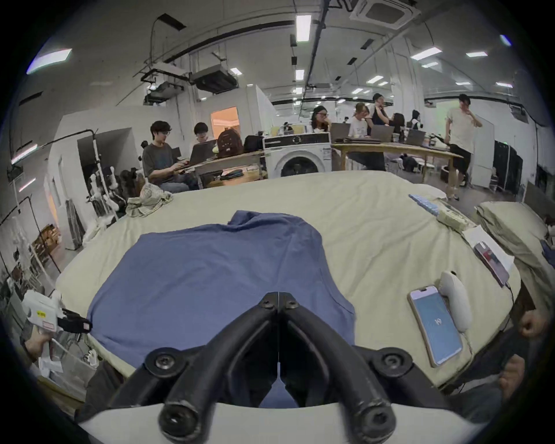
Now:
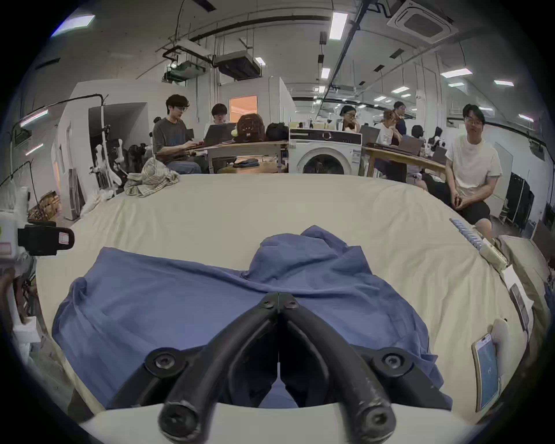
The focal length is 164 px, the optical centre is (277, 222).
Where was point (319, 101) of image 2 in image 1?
[299, 102]
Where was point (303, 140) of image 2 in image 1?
[276, 147]
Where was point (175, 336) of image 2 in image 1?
[177, 292]
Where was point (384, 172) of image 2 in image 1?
[364, 163]
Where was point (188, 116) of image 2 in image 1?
[173, 136]
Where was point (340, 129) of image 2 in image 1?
[309, 131]
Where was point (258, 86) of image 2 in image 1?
[237, 97]
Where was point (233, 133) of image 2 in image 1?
[214, 150]
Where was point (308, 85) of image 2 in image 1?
[286, 88]
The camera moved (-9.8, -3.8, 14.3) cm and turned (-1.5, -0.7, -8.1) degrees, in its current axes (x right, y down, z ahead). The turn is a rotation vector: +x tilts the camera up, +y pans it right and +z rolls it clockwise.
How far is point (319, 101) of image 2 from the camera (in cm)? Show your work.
Same point in image 1: (299, 102)
Lens distortion: too large to triangulate
Depth by eye ~ 605.7 cm
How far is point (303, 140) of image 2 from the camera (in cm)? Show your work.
Same point in image 1: (276, 147)
Lens distortion: too large to triangulate
Depth by eye ~ 116.3 cm
